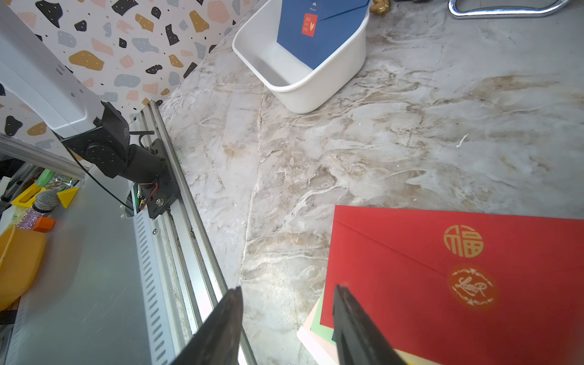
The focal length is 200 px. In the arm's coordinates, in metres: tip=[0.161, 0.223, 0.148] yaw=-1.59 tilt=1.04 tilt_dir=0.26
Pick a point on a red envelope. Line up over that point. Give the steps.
Red envelope: pixel (442, 284)
Spot straight below the gripper: (346, 302)
Error right in the image: about 0.082 m
Error up in the image: about 0.013 m
Image right, in the arm's axes = (cos(yaw), sin(yaw)) = (cos(-1.59), sin(-1.59)) = (-0.019, -1.000)
Image up, in the arm's axes = (-sin(yaw), cos(yaw)) = (1.000, -0.019)
Move = error right * image right + error up * image up = 0.082 * (-0.019, -1.000) + 0.013 * (1.000, -0.019) = (0.011, -0.082) m
New position = tip + move = (0.161, 0.223) + (0.011, -0.082) = (0.172, 0.141) m
Length of the move = sqrt(0.011^2 + (-0.082)^2) = 0.083 m
Lined up before moving (within 0.02 m)? 0.083 >= 0.02, so no
